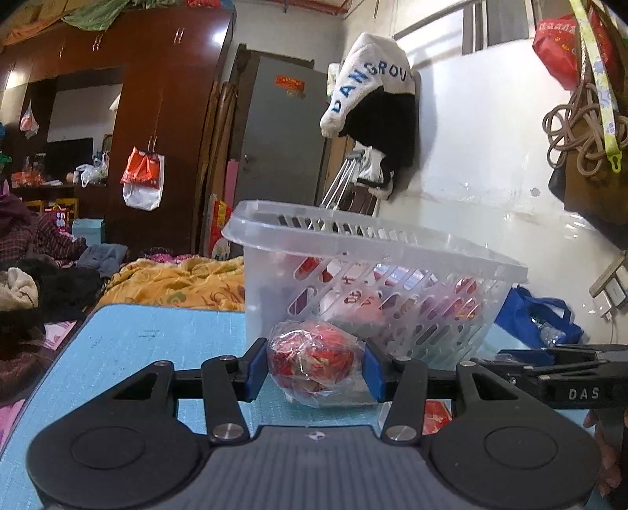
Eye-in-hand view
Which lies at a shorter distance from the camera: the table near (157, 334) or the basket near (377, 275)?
the basket

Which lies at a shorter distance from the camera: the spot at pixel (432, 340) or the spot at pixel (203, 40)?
the spot at pixel (432, 340)

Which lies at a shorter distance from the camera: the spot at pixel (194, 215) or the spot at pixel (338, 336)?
the spot at pixel (338, 336)

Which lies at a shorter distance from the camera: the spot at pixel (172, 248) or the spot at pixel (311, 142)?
the spot at pixel (172, 248)

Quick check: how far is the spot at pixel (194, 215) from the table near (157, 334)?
around 2.16 metres

